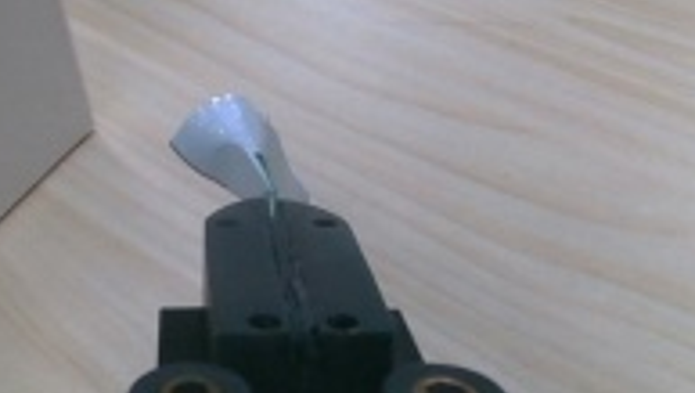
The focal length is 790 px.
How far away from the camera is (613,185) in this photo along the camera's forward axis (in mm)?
203

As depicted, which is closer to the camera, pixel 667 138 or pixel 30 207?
pixel 30 207

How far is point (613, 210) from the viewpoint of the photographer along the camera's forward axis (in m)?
0.198

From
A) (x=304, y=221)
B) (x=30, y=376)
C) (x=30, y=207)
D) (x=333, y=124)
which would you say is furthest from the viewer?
(x=333, y=124)

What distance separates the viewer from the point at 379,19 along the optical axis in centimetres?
23.8

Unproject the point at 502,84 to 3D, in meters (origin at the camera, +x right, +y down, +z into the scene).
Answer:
(0.040, -0.030, 0.223)

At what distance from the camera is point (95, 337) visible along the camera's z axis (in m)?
0.168

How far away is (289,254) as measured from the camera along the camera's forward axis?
9.9 cm

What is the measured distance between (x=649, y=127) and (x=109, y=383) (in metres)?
0.148

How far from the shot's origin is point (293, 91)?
8.58 inches

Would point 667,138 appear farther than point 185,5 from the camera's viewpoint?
No

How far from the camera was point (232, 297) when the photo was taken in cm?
8.6

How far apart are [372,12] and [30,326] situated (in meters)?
0.135

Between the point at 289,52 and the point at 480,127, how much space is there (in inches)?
2.27

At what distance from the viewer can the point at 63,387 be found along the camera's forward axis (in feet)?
0.525

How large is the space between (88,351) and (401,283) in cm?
7.2

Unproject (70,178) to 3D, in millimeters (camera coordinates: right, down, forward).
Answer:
(-72, -5, 195)

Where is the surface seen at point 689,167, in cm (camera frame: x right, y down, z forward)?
(8.1, -0.7, 20.7)

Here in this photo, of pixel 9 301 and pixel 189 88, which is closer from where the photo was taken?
pixel 9 301

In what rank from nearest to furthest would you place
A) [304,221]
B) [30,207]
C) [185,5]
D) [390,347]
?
[390,347] → [304,221] → [30,207] → [185,5]

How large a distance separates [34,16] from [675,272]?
153mm

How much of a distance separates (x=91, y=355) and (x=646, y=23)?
0.178 meters

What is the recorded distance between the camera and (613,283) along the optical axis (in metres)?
0.185
